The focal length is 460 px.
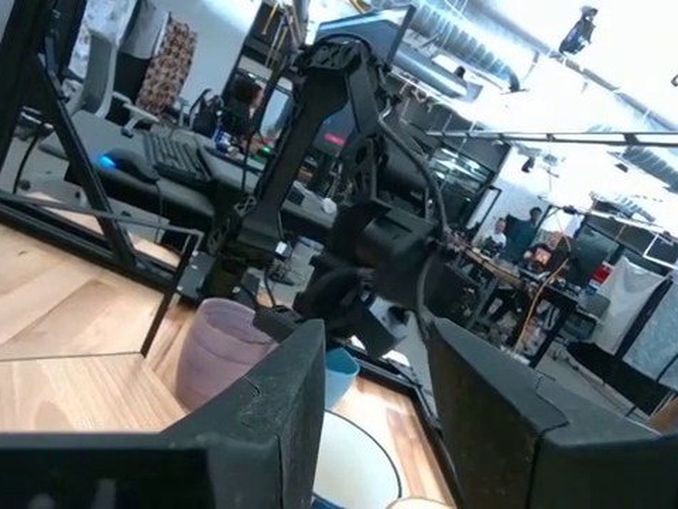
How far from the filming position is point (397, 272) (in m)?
0.394

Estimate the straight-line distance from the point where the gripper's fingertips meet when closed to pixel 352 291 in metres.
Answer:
0.321

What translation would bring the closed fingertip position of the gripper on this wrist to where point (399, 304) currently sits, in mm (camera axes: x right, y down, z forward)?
(44, 26, 304)

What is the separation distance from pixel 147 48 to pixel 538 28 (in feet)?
11.332

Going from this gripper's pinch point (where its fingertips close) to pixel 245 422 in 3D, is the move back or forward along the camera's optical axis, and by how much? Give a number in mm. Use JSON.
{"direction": "back", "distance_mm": 50}

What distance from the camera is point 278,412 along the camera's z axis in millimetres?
63

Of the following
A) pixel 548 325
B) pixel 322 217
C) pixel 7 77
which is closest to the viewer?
pixel 7 77

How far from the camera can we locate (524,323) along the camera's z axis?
4.252m

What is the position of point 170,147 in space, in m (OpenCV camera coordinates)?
(-0.475, -0.300, 1.284)

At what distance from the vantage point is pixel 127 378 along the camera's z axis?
41.3 cm

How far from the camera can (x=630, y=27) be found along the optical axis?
3854mm

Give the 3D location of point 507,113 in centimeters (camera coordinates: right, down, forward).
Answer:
(197.6, -164.4, 533.4)

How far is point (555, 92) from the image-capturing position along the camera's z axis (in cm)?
480.8

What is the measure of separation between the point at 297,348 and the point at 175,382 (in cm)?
46.7

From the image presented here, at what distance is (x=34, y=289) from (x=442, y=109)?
559.1cm

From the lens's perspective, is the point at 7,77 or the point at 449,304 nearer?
the point at 7,77

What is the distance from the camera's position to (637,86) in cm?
430.0

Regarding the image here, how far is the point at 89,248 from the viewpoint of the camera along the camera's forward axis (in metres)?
0.691

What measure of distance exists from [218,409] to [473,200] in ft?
18.775

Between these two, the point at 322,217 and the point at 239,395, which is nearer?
the point at 239,395

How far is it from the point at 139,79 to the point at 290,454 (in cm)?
425.0

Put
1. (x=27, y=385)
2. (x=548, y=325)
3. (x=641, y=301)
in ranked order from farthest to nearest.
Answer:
1. (x=641, y=301)
2. (x=548, y=325)
3. (x=27, y=385)

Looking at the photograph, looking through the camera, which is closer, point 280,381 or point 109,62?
point 280,381

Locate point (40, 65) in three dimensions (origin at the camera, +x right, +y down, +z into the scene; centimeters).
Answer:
(-39.4, -24.9, 59.7)

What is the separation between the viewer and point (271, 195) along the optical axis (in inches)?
26.04

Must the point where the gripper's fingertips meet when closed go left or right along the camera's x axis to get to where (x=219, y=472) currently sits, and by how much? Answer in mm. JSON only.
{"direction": "left", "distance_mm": 21}

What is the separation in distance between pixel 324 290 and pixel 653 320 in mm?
5485
